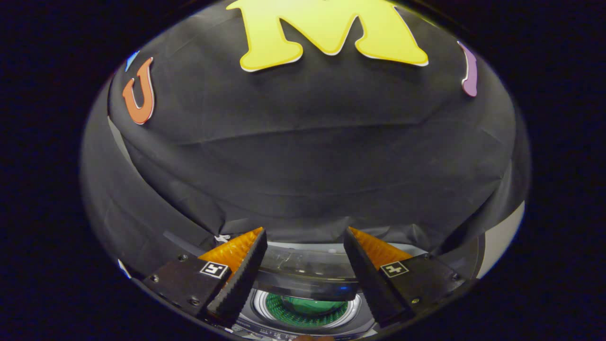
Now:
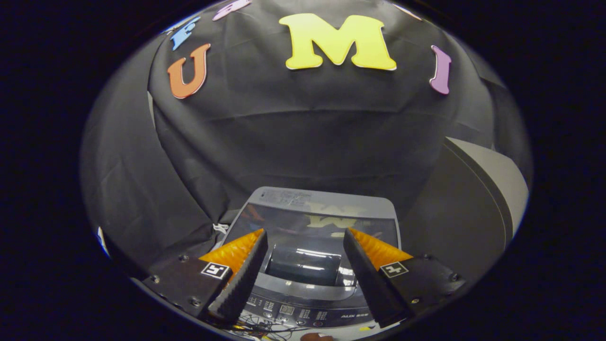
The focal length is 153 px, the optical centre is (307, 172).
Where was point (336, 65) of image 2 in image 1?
[329, 56]
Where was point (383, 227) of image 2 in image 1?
hidden
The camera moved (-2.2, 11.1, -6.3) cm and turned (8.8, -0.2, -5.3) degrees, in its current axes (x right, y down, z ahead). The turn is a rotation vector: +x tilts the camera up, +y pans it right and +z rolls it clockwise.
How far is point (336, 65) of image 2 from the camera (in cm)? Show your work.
Same point in image 1: (329, 56)
Lens distortion: too large to triangulate
Estimated depth ~ 29.1 cm
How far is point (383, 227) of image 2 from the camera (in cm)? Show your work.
Same point in image 1: hidden, so can't triangulate
Estimated depth ~ 26.2 cm
